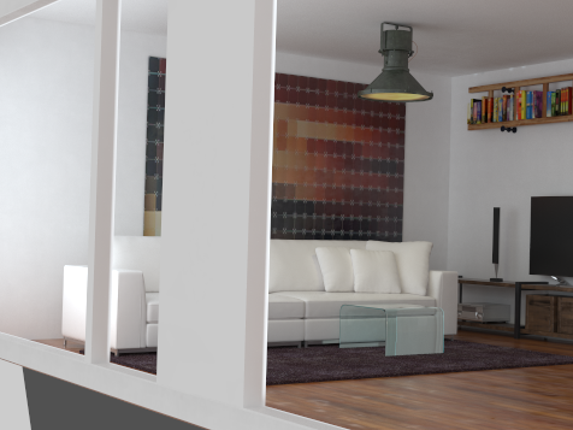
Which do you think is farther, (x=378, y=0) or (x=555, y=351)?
(x=555, y=351)

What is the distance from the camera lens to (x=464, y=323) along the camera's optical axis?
32.8ft

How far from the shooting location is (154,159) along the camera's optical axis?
8.94m

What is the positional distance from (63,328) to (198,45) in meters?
3.78

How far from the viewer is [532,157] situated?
9810 mm

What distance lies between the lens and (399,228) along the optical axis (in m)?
10.4

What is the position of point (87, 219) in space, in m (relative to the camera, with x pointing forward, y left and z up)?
(8.63, 1.60, -0.04)

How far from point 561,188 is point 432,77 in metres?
1.89

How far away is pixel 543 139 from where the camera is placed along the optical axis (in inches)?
382

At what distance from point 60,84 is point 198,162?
160 inches

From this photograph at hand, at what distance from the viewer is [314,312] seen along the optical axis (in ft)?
26.6

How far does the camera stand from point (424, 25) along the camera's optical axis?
8187mm

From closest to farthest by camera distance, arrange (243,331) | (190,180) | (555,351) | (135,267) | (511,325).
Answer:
(243,331)
(190,180)
(135,267)
(555,351)
(511,325)

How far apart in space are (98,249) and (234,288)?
1470mm

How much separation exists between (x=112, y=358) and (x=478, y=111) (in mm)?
4692

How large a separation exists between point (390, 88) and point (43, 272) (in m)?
3.06

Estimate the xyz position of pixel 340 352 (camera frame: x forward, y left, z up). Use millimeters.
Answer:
(7836, -395, -1007)

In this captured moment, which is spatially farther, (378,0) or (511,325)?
(511,325)

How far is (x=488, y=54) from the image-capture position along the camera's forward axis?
938 centimetres

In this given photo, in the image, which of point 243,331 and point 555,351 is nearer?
point 243,331

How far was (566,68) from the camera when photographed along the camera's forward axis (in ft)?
31.2

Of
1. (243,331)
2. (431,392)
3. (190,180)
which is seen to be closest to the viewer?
(243,331)

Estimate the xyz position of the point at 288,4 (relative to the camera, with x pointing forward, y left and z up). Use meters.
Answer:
(7.57, -0.01, 1.49)
